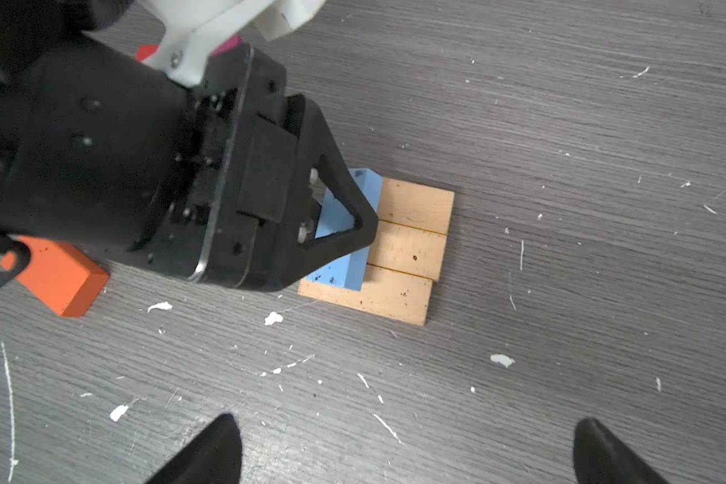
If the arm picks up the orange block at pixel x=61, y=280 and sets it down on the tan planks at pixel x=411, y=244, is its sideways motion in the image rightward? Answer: yes
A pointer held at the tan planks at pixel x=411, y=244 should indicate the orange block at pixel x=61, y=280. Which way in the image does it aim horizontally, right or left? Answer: left
